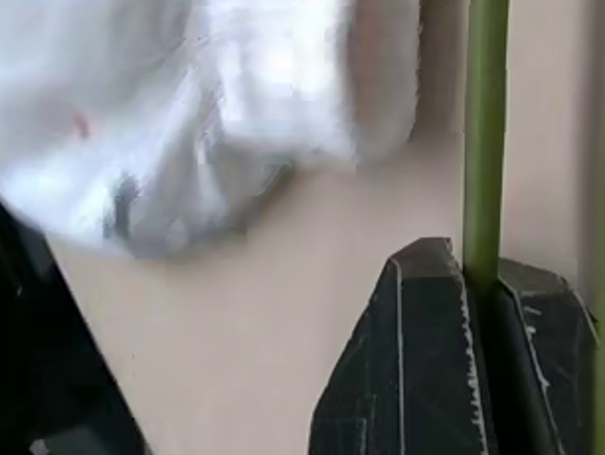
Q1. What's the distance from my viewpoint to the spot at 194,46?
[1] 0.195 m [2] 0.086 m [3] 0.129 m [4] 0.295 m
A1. [3] 0.129 m

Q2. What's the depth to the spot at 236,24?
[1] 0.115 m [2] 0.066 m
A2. [1] 0.115 m

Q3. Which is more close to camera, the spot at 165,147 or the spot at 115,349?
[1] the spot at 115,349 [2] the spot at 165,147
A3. [2] the spot at 165,147

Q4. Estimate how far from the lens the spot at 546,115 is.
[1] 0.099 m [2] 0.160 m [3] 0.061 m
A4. [1] 0.099 m

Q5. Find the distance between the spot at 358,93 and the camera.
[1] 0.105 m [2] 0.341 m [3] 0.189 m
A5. [1] 0.105 m

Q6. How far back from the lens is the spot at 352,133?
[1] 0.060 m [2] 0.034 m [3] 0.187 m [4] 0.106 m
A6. [4] 0.106 m

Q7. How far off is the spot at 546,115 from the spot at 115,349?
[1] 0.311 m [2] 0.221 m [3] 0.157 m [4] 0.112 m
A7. [4] 0.112 m

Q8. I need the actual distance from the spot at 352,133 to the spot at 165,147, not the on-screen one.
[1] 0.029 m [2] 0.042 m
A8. [2] 0.042 m

